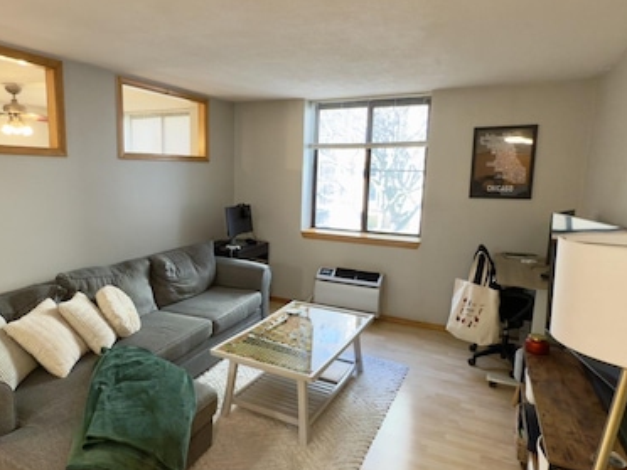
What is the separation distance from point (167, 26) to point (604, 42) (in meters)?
2.51

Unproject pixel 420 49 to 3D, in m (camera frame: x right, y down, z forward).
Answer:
(0.64, -1.16, 2.80)

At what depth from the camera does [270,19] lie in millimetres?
2163

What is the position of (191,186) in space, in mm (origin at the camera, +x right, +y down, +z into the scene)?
(-1313, -514, 4387)

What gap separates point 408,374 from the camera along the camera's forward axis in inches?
136

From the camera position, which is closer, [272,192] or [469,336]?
[469,336]

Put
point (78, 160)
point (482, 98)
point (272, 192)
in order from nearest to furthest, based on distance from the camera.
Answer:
point (78, 160)
point (482, 98)
point (272, 192)

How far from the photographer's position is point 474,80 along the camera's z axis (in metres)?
3.76

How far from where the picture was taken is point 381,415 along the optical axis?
2853mm

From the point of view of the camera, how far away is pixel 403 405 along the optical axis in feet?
9.85

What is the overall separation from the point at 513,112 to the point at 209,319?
319 centimetres

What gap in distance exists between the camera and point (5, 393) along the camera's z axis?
169 centimetres

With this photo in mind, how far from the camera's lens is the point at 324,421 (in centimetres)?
271

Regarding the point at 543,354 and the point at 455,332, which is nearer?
the point at 543,354

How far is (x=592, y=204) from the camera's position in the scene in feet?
11.6

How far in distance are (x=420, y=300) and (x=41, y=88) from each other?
449 cm

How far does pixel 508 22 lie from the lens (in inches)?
92.0

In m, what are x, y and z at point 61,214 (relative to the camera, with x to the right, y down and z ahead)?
(-1.88, -0.15, 2.96)

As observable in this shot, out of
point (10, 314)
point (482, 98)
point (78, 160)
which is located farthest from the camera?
point (482, 98)

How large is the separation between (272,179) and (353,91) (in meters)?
1.34

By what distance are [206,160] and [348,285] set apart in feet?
6.68

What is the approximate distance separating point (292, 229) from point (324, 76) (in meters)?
1.91
